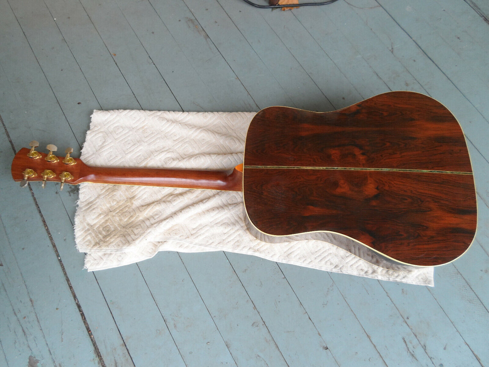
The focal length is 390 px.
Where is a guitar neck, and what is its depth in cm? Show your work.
Pixel: (119, 173)
Edges: (12, 167), (240, 181)
Size in pixels = sqrt((240 - 12)^2 + (181 - 167)^2) = 228 px
True size: about 54.1 cm
Depth = focal length * true size / size in pixels = 390 * 54.1 / 228 = 92.5 cm
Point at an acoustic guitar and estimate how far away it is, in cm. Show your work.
Pixel: (330, 177)
Edges: (15, 163), (473, 187)
Size in pixels = sqrt((473 - 15)^2 + (187 - 163)^2) = 459 px
True size: about 101.0 cm
Depth = focal length * true size / size in pixels = 390 * 101.0 / 459 = 85.8 cm
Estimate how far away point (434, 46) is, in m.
1.115
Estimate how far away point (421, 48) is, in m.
1.115
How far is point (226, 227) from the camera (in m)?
0.971
